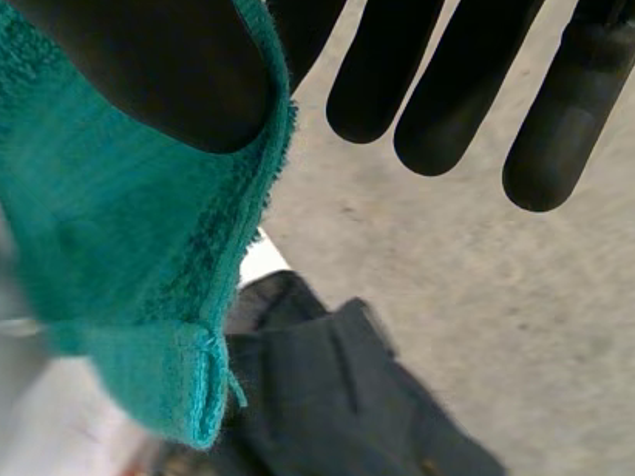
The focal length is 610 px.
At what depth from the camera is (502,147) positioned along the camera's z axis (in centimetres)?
66.5

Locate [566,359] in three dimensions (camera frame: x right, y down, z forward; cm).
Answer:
(29.7, 14.4, 72.1)

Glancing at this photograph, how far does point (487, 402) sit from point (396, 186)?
29.7cm

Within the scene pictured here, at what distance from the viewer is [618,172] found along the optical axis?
638 mm

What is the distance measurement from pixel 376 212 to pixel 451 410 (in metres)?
0.273

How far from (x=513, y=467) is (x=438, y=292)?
25.2 centimetres

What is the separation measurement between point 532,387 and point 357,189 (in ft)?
1.058

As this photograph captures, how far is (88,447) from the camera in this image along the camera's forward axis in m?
0.422

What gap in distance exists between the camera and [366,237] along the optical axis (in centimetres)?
74.6

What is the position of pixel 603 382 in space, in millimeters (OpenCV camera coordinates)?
(340, 171, 716)

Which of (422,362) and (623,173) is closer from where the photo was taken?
(623,173)

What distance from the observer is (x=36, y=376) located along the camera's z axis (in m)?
0.415

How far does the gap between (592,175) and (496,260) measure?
144mm

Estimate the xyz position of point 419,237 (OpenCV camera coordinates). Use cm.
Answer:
(12.3, -0.2, 72.7)

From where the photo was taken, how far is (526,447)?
2.531 feet

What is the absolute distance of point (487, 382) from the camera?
760 mm

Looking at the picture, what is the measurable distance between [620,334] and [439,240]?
0.767 ft

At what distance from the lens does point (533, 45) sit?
24.53 inches

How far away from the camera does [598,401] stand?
725mm
